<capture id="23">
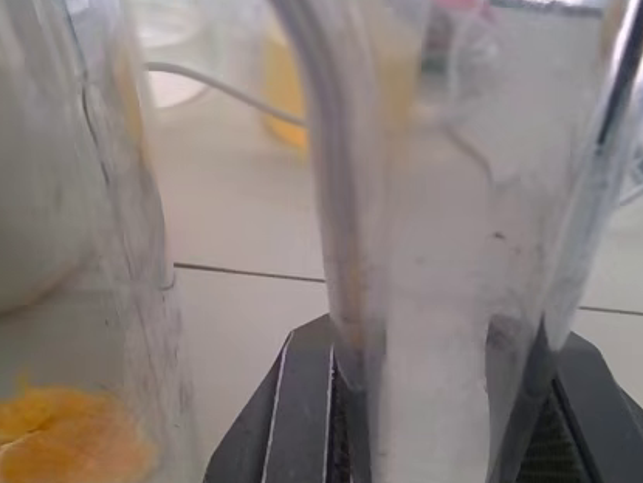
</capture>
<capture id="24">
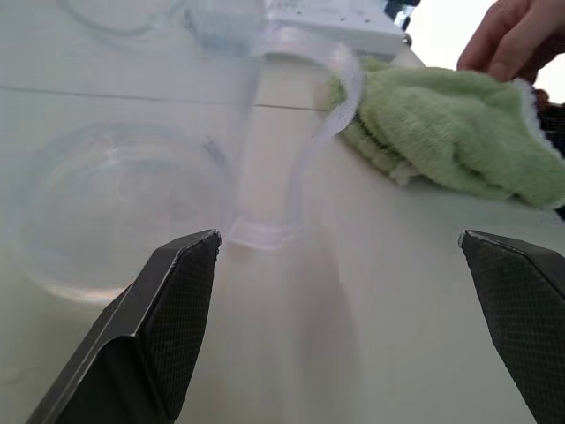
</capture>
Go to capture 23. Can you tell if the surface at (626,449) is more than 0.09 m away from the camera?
no

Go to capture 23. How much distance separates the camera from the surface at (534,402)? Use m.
0.070 m

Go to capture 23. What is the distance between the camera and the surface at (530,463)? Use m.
0.070 m

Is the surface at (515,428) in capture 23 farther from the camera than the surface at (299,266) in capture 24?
no

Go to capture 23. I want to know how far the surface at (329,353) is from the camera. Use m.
0.072 m

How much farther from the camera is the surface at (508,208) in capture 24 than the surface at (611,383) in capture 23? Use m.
0.168 m

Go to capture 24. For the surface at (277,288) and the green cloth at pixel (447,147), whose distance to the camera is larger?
the green cloth at pixel (447,147)

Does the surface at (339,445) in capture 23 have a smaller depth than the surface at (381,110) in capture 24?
yes

